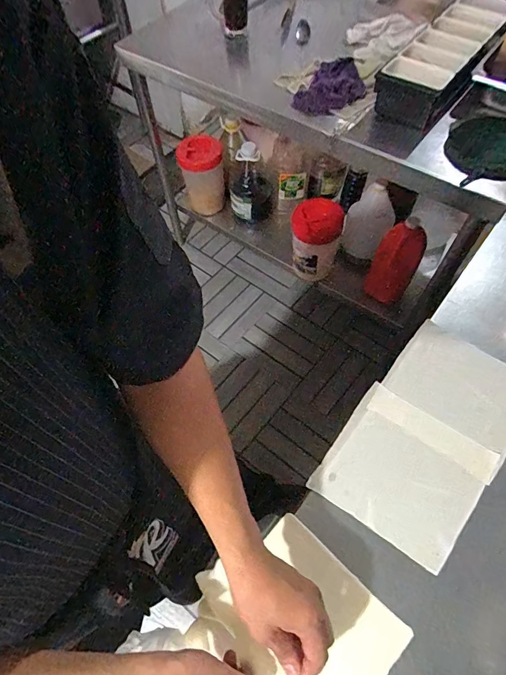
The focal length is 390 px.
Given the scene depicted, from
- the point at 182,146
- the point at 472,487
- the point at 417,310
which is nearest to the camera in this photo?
the point at 472,487

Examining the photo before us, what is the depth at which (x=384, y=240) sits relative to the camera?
1.341 metres

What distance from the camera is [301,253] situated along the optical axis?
1.355m

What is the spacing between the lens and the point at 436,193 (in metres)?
0.940

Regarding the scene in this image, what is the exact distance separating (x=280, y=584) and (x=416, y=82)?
3.452 ft

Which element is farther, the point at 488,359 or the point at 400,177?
the point at 400,177

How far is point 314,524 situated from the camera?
0.538 meters

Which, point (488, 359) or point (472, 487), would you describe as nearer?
point (472, 487)

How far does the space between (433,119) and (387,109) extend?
4.43 inches

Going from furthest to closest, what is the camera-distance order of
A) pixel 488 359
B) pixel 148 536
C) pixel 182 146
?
1. pixel 182 146
2. pixel 488 359
3. pixel 148 536

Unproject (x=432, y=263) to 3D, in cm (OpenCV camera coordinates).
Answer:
(67.9, -27.2, 153.8)

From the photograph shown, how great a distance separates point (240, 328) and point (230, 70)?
0.931 m

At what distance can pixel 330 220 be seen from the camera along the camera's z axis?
1.314 meters

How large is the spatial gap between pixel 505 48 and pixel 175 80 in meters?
0.869

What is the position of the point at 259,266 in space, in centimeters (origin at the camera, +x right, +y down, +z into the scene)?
(2.7, -29.1, 169.7)

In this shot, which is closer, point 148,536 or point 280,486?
point 148,536

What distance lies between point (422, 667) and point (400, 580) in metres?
0.098

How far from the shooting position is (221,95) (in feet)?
3.675

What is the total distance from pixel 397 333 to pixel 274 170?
0.807 metres

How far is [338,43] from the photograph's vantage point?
125.1 cm

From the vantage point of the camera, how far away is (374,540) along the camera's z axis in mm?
524

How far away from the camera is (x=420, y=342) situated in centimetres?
69.5

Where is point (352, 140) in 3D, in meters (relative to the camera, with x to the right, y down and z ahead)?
(0.235, -0.458, 0.979)
